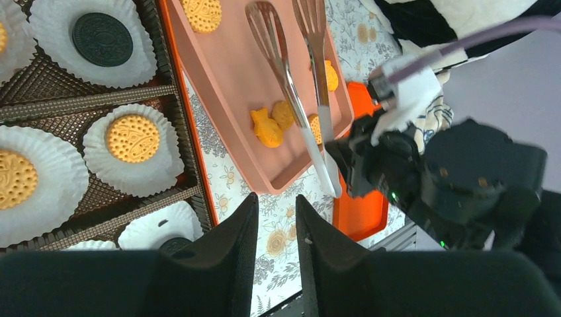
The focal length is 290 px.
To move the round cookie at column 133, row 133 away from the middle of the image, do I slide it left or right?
Left.
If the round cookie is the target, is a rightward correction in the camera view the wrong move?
Yes.
